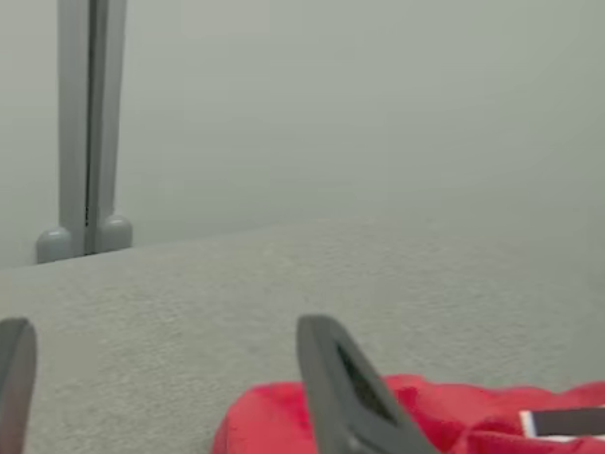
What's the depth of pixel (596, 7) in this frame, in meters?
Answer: 0.988 m
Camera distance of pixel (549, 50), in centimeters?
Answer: 98.3 cm
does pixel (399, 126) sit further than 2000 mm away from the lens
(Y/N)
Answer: N
